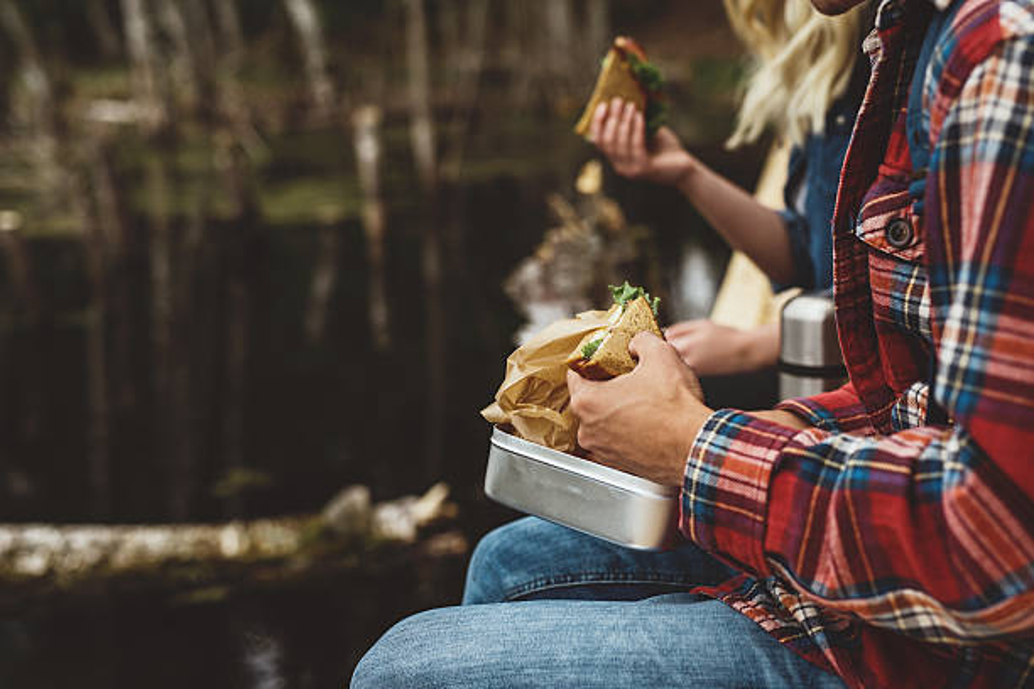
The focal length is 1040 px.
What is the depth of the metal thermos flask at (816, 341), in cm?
166.5
